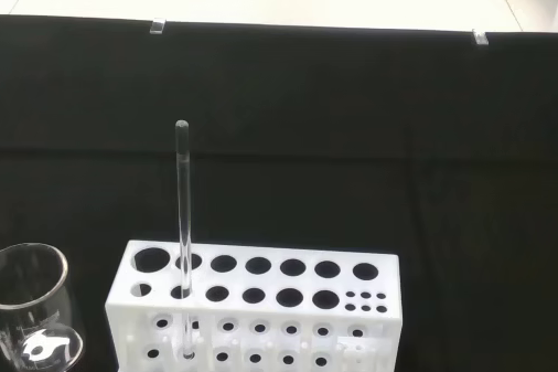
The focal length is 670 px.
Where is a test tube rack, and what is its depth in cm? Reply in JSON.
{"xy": [297, 327], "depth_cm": 54.4}
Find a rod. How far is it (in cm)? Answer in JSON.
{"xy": [181, 127], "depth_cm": 43.0}
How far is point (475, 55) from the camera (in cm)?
101.1
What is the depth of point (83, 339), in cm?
58.2
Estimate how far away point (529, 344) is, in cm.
61.5
